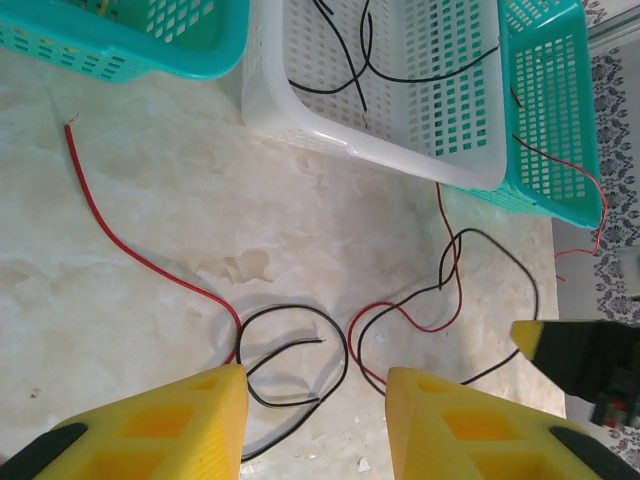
### To keep the part of the white basket located at (441,132) in the shot while discarding one half, right or left, which half goes?
left

### Would the white basket located at (441,132) mostly fit inside a crop of the image's right half?
yes

